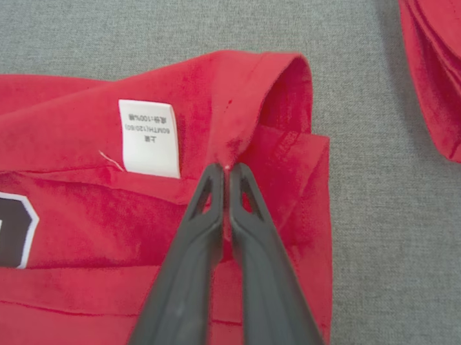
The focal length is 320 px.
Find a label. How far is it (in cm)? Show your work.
Position in the image: (148, 118)
Edges: (146, 101), (152, 174)
Apparent span = √((152 − 146)² + (174 − 101)²) = 73 px
Real span ≈ 3.3 cm
Distance = focal length × real span / apparent span = 320 × 3.3 / 73 = 14.5 cm
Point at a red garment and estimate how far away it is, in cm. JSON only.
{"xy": [7, 135], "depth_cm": 15.2}
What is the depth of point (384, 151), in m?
0.151
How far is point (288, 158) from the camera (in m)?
0.140
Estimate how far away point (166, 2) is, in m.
0.194
